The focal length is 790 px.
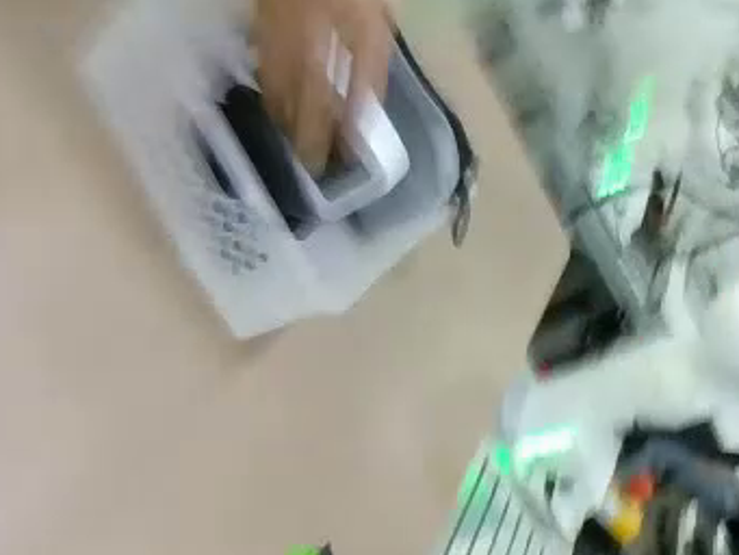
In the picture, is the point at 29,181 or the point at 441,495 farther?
the point at 441,495

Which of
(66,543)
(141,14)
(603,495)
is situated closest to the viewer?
(66,543)

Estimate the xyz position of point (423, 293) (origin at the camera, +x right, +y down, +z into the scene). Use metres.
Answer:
(0.045, 0.014, 0.659)

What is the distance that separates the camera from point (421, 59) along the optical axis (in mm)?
867

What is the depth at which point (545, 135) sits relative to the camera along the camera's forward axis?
187.7 cm

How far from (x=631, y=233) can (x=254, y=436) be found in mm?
1737

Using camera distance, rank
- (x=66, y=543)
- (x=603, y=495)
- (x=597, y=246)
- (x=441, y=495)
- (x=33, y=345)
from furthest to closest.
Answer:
(x=597, y=246) > (x=603, y=495) > (x=441, y=495) > (x=33, y=345) > (x=66, y=543)

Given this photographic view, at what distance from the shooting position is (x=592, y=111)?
6.671 ft

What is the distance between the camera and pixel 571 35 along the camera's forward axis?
2.087 meters

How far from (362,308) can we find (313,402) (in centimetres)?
11.0

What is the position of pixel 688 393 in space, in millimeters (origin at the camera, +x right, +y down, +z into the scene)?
(361, 132, 837)

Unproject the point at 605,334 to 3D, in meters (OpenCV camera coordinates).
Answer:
(0.611, 0.148, 1.971)

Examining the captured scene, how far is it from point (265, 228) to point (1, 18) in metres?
0.194

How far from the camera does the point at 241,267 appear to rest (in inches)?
16.89

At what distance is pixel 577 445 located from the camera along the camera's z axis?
3.019 feet

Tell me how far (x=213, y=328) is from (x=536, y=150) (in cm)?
155.0

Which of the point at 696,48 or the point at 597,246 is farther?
the point at 696,48

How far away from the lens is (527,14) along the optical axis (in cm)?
179.8

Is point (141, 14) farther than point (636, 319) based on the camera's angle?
No

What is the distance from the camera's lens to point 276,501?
1.389 feet

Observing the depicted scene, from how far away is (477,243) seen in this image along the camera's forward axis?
2.588ft

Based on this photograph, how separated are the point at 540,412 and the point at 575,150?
1084mm

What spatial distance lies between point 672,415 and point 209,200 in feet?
2.158
